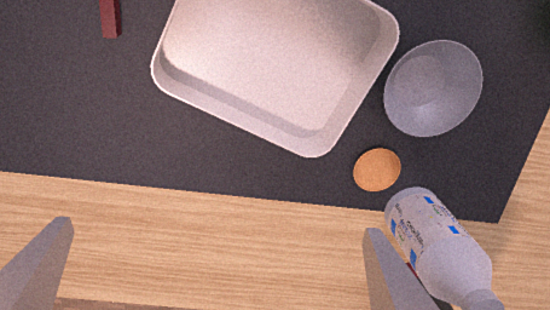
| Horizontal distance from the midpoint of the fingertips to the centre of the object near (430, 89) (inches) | 8.0 inches |
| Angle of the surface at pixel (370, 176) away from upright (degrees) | 89° |
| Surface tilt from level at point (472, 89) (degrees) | 65° |
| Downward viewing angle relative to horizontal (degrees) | 66° |
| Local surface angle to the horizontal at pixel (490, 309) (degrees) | 0° |
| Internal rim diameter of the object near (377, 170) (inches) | 1.9 inches |
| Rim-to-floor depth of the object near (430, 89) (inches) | 1.3 inches |
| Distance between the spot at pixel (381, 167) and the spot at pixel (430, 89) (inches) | 3.7 inches |
